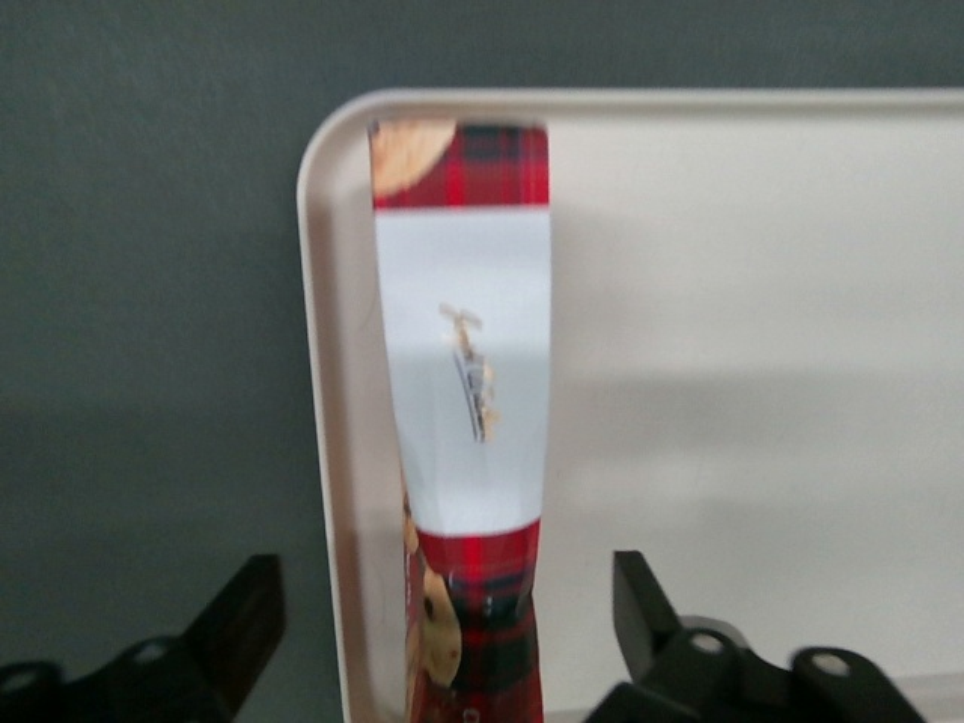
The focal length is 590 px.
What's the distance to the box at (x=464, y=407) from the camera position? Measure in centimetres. 13.1 centimeters
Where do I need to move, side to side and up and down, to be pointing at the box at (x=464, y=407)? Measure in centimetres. 0.7 centimeters right, 4.9 centimeters up
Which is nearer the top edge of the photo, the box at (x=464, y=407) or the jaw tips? the box at (x=464, y=407)
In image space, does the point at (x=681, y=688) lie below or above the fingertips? below
